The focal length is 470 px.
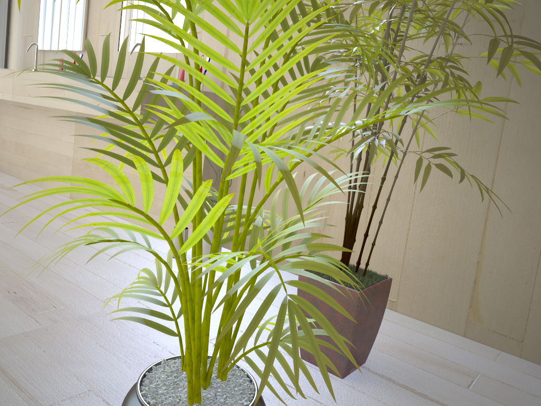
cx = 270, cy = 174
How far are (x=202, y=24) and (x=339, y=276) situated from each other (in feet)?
1.16

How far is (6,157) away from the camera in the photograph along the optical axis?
12.0ft

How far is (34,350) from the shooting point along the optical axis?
1.24m

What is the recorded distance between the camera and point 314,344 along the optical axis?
0.56 meters

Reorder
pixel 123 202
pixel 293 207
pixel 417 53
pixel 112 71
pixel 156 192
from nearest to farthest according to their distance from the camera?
pixel 123 202 < pixel 417 53 < pixel 293 207 < pixel 156 192 < pixel 112 71

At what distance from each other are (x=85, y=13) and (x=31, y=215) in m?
1.44

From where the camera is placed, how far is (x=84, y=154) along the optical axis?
296 cm

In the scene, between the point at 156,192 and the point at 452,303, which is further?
the point at 156,192

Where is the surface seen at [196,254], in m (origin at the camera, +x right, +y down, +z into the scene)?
(-0.12, 0.13, 0.75)

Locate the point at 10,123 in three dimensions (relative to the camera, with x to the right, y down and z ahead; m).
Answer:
(-2.00, -0.40, 3.60)

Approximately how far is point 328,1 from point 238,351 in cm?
101

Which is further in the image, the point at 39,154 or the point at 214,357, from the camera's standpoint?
the point at 39,154

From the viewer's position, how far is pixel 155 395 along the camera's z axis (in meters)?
0.78

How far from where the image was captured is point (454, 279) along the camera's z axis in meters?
1.70

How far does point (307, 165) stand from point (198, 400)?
141 cm

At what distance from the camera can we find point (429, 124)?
1.75 m

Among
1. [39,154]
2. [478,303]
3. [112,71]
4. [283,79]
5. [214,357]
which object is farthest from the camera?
[39,154]

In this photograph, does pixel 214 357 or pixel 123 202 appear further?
pixel 214 357

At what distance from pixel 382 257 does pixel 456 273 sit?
11.2 inches

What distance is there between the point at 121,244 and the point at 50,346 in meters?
0.73

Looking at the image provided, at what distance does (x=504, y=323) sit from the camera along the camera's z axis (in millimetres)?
1597

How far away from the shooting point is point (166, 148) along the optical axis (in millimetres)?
2469

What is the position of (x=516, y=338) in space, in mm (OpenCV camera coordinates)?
(829, 551, 1576)
